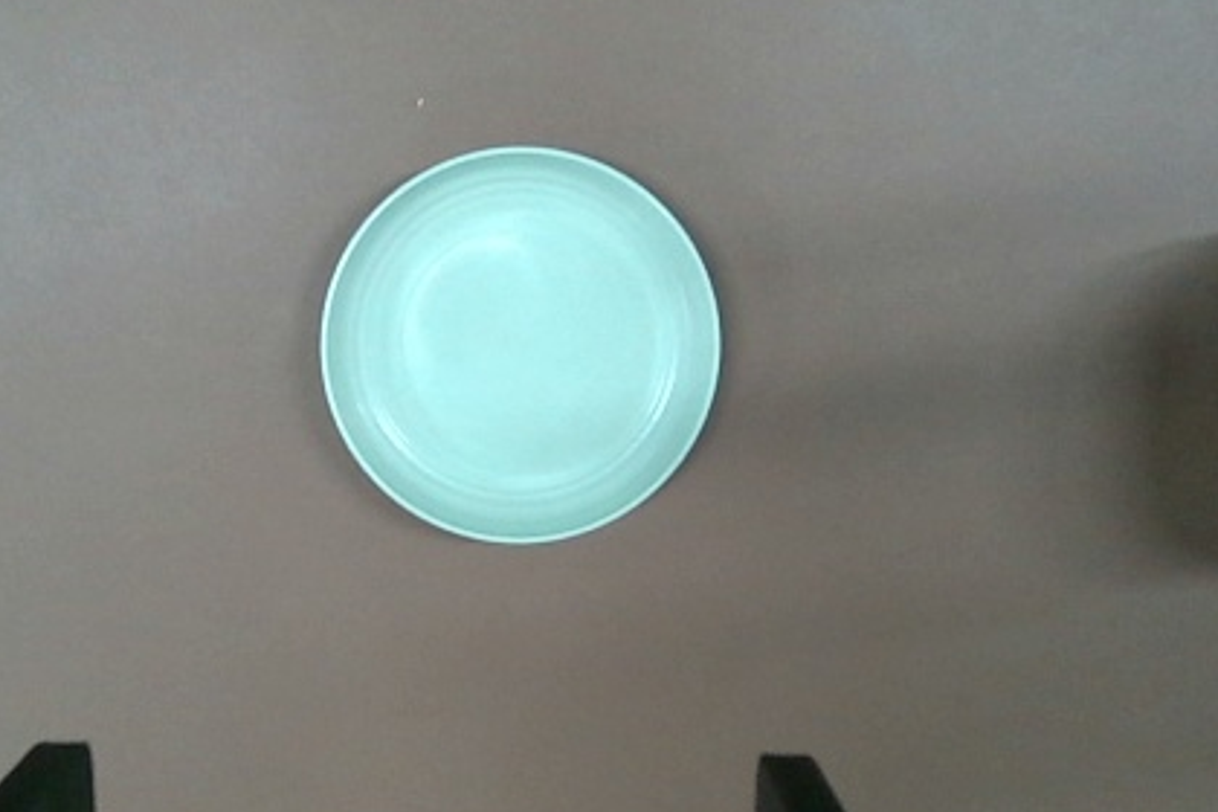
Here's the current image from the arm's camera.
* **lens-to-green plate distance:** 21.6 inches
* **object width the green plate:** 7.5 inches
